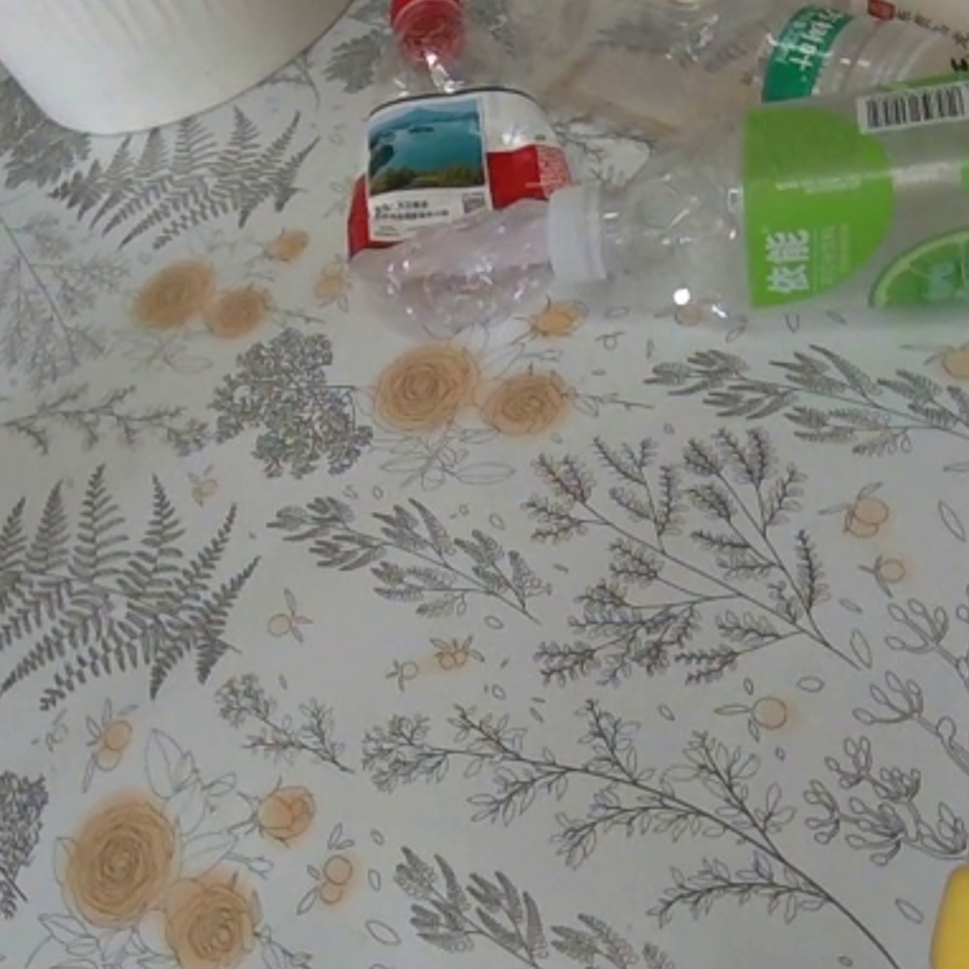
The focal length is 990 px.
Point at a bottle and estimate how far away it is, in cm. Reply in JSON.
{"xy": [949, 191], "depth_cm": 27.5}
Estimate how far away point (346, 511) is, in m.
0.353
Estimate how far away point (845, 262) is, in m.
0.298
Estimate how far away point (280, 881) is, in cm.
29.2
